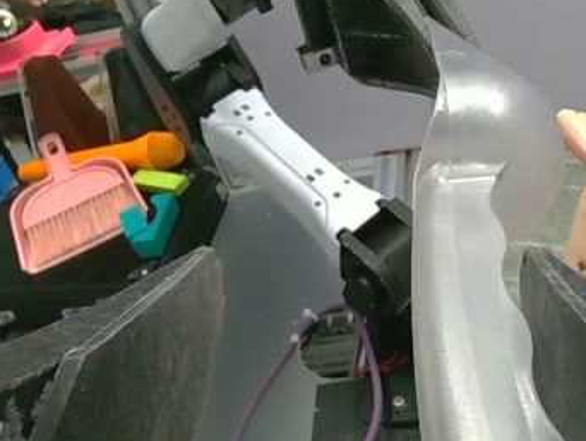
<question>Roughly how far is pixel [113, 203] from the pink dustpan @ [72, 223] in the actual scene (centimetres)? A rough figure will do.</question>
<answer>About 5 centimetres apart.</answer>
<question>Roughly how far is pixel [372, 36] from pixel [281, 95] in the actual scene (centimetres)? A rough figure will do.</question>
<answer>About 55 centimetres apart.</answer>
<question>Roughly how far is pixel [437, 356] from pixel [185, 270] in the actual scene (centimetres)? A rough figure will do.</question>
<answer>About 5 centimetres apart.</answer>
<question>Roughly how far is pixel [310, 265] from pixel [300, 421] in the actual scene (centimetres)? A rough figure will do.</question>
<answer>About 20 centimetres apart.</answer>
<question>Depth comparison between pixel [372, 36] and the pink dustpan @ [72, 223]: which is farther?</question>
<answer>That would be the pink dustpan @ [72, 223].</answer>
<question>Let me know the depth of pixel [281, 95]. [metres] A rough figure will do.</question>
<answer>Roughly 0.84 metres.</answer>
